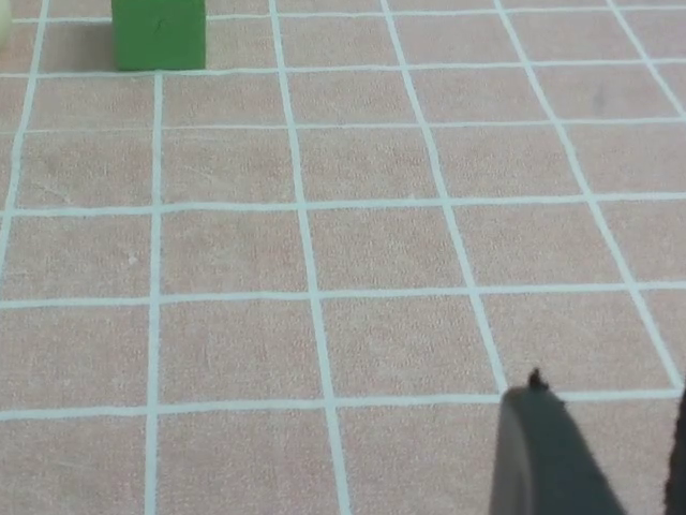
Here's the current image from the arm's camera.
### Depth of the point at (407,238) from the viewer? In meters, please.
Depth: 0.318 meters.

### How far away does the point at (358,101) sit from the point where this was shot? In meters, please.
It's roughly 0.370 meters from the lens.

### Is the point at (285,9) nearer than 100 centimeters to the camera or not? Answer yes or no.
yes

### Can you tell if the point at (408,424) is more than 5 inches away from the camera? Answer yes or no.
yes

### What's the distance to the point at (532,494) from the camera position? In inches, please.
Its depth is about 3.6 inches.

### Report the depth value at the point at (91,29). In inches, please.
15.4 inches.

